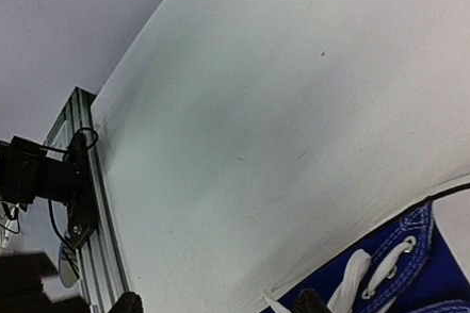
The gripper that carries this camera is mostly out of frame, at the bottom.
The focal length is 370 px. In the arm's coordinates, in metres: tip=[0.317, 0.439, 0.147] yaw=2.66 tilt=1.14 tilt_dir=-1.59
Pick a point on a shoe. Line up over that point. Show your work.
Shoe: pixel (436, 274)
Spot straight below the gripper: (376, 291)
Gap right in the image ≈ 0.033 m
Gap up in the image ≈ 0.003 m
Image right, in the arm's axes = (cos(yaw), sin(yaw)) = (cos(2.66), sin(2.66)) = (-0.886, 0.463)
Image up, in the arm's axes = (-sin(yaw), cos(yaw)) = (-0.463, -0.886)
Move = gap right × image right + gap up × image up = 0.033 × (-0.886, 0.463) + 0.003 × (-0.463, -0.886) = (-0.031, 0.013) m
Target = tip + move = (0.317, 0.439) + (-0.031, 0.013) = (0.286, 0.452) m
Distance to move = √((-0.031)² + 0.013²) = 0.034 m
Lined up already (within 0.02 m)? 0.034 ≥ 0.02, so no
